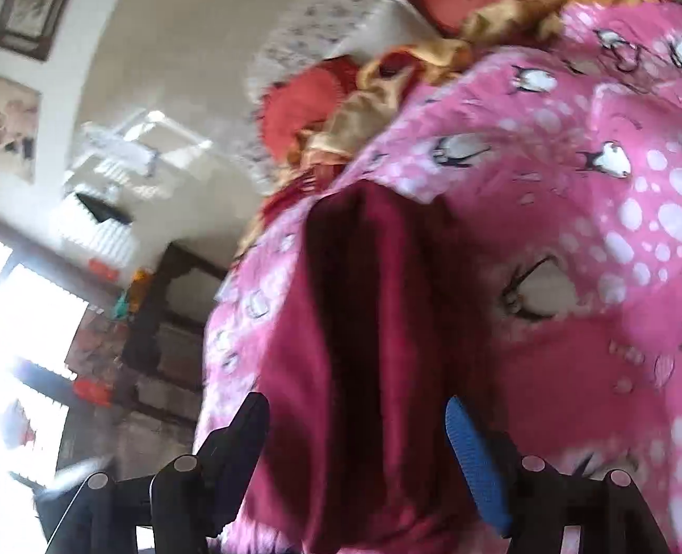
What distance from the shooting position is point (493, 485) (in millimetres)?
61

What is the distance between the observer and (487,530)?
4.85 inches

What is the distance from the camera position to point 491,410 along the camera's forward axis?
0.165 metres

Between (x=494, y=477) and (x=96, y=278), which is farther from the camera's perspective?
(x=96, y=278)

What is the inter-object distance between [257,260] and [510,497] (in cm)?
51.4

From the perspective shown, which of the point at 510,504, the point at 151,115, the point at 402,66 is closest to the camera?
the point at 510,504

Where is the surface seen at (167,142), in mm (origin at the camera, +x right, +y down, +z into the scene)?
(-832, -671, 1309)

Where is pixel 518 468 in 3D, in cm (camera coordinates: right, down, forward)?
(4.5, 4.7, 6.3)

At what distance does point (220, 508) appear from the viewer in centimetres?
6.1

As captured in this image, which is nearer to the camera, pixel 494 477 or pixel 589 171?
pixel 494 477

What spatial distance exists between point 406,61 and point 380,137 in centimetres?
13.8

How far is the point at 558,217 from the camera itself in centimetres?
17.0

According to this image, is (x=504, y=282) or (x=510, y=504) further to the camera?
(x=504, y=282)

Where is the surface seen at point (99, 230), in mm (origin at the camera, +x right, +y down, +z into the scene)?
(-1622, -369, 1723)

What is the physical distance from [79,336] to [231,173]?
1.443 metres

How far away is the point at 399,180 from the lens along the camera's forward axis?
289mm

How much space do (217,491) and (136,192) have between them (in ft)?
6.303

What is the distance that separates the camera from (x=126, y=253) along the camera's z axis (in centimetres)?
189.3

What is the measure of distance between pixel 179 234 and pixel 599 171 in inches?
77.86

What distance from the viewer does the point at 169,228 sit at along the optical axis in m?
1.728

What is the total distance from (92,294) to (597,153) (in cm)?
276.0

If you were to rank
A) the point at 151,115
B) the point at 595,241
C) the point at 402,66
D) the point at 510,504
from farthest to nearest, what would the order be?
the point at 151,115 > the point at 402,66 > the point at 595,241 > the point at 510,504

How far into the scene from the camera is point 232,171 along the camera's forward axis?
143.9 centimetres
